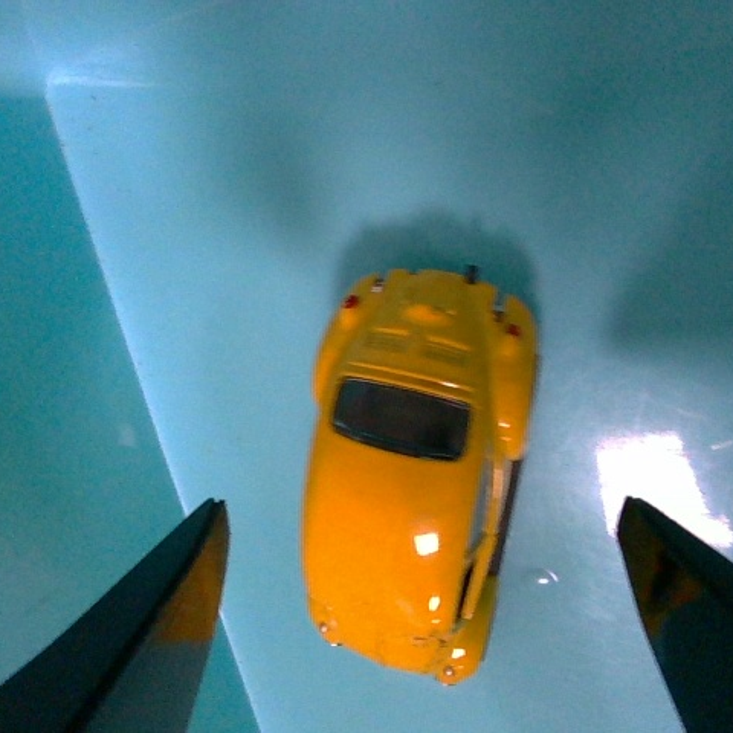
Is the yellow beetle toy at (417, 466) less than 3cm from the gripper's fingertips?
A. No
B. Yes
B
